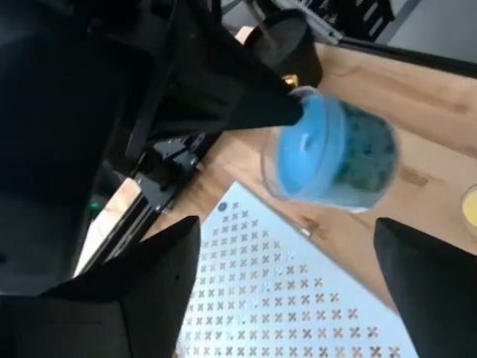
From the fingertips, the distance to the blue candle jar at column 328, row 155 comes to 3.9 cm.
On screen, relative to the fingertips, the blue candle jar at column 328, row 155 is higher.
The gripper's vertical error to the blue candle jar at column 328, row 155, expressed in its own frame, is 2.1 cm up.
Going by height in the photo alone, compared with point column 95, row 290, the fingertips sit higher.
